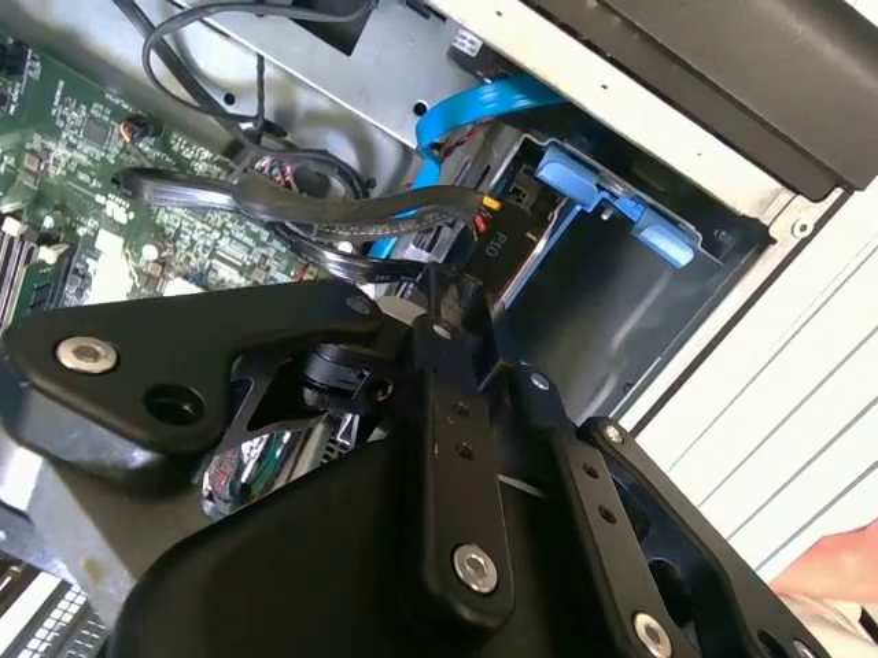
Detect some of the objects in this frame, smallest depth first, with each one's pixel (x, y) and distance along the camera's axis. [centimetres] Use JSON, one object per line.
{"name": "blue flat cable", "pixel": [464, 108], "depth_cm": 13.2}
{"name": "green circuit board", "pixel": [65, 220], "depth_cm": 29.1}

